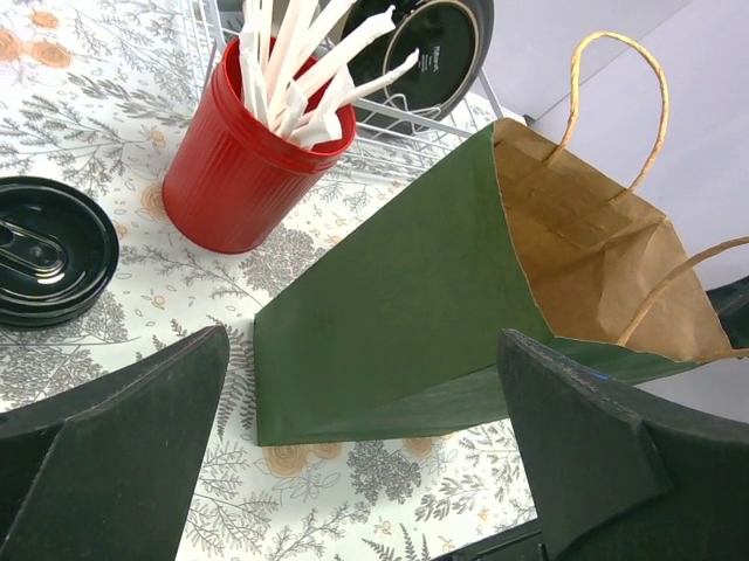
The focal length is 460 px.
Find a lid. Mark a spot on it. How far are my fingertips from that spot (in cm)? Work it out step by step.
Where the fingertips would meet: at (361, 340), depth ~ 14.9 cm
Lid: at (59, 240), depth ~ 29.9 cm
Ahead = object depth - fingertip depth = 29.9 - 14.9 = 15.0 cm
Right of the fingertips ~ -20.0 cm
Down from the fingertips ~ -4.7 cm
Total distance = sqrt(ahead**2 + right**2 + down**2) = sqrt(15.0**2 + (-20.0)**2 + (-4.7)**2) = 25.4 cm
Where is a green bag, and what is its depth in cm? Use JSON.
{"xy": [349, 382], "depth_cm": 27.4}
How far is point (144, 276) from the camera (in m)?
0.366
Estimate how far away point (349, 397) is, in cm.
27.3
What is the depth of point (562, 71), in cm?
88.9
